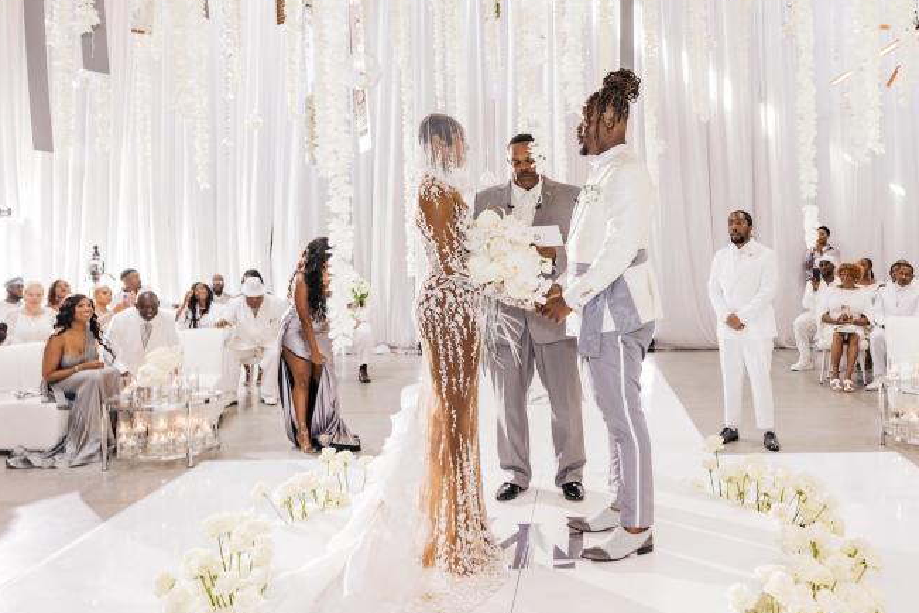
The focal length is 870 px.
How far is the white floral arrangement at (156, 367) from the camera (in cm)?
562.9
